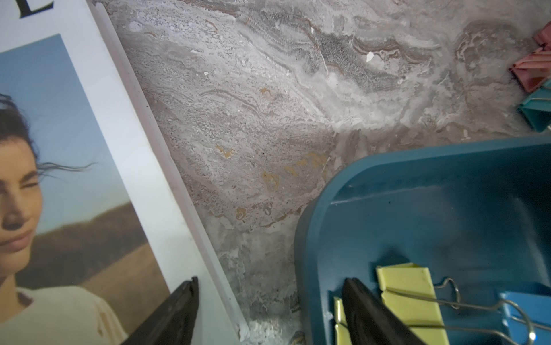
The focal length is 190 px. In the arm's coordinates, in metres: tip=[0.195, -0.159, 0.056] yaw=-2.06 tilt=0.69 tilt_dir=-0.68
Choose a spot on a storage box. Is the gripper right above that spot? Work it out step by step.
Storage box: at (432, 209)
Going straight down, the gripper lands at: (262, 260)
Offset right in the image: about 0.144 m
Offset up in the image: about 0.034 m
Image right, in the arm's axes = (cos(yaw), sin(yaw)) = (cos(-2.06), sin(-2.06)) = (-0.470, -0.883)
Image up, in the arm's axes = (-sin(yaw), cos(yaw)) = (0.883, -0.470)
Move = offset right * image right + offset up * image up = 0.144 * (-0.470, -0.883) + 0.034 * (0.883, -0.470) = (-0.038, -0.143) m
New position = tip + move = (0.195, -0.159) + (-0.038, -0.143) = (0.157, -0.302) m
Distance to move = sqrt((-0.038)^2 + (-0.143)^2) = 0.148 m
Lined up (within 0.02 m)? 0.148 >= 0.02, so no
